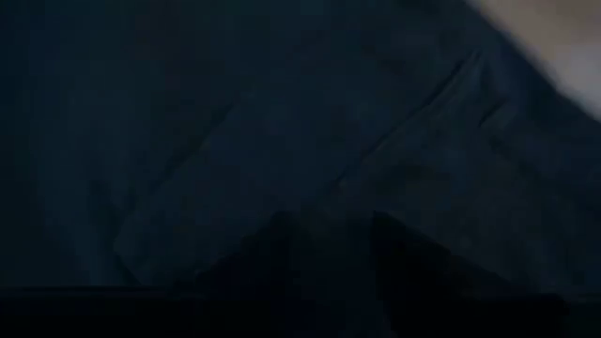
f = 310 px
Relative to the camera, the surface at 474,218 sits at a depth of 0.149 meters.
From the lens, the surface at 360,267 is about 0.141 meters away.
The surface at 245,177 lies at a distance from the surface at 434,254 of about 0.101 meters.
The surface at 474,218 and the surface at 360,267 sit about 0.062 meters from each other.
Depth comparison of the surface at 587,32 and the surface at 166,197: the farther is the surface at 587,32.
